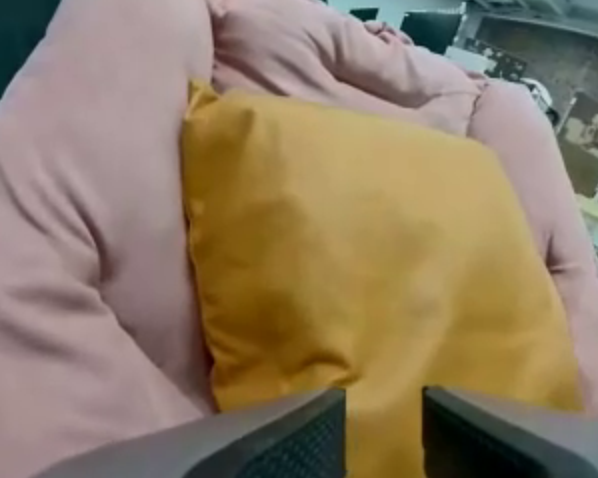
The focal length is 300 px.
### How far is the spot at pixel (595, 53) from the spot at pixel (167, 91) in mm?
About 4796 millimetres

### How far is the spot at pixel (181, 401) from the spot at pixel (371, 255) in mm?
About 144 millimetres

### How far is the spot at pixel (361, 121) from the spot at pixel (185, 307) in mm?
About 189 millimetres

### What's the camera's distance to the spot at pixel (361, 121) in mm?
About 229 millimetres

### Depth order question: does the spot at pixel (547, 59) come after the spot at pixel (185, 307) going away from the camera?
Yes

### What is the distance between the camera and the spot at pixel (595, 53) in mm?
About 2287 millimetres

### what is distance of the spot at pixel (181, 401) to the camera
Use mm.
About 172 millimetres

